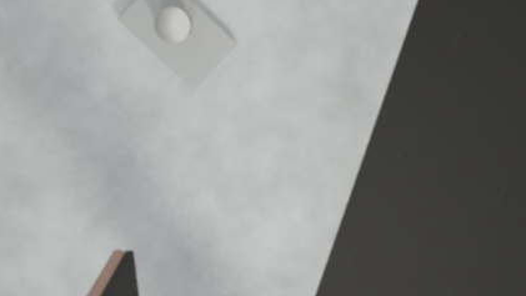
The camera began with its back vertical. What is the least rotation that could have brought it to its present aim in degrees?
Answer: 76
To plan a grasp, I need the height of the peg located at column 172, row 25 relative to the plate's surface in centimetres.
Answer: 4.7
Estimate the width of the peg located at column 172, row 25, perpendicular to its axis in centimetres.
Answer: 2.9
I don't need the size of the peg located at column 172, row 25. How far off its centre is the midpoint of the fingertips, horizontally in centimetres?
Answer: 8.8
